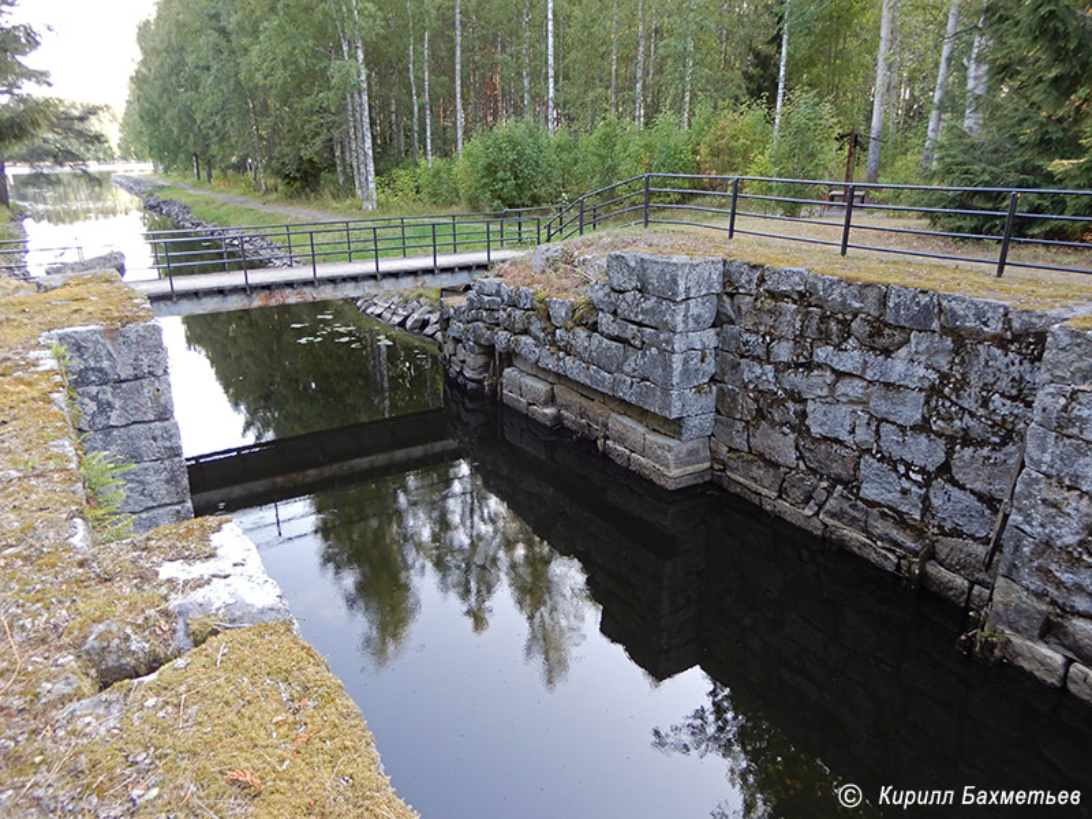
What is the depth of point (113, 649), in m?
1.968
